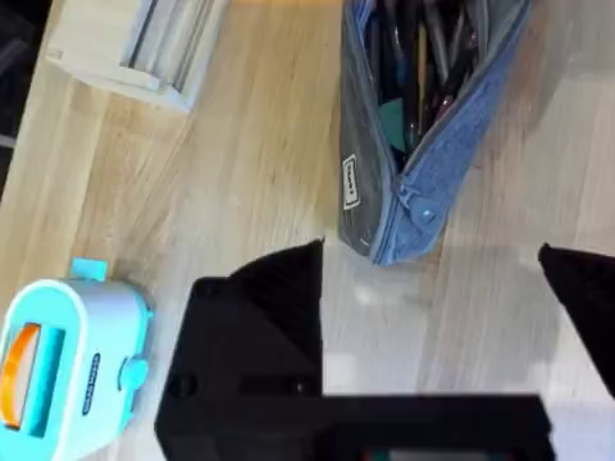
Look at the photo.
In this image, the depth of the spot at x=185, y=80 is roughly 0.418 m.
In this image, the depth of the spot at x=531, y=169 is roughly 0.353 m.
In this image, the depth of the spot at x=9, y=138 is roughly 1.384 m.
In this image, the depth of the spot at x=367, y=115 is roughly 0.300 m.
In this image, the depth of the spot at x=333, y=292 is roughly 0.376 m.
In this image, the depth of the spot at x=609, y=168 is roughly 0.340 m.
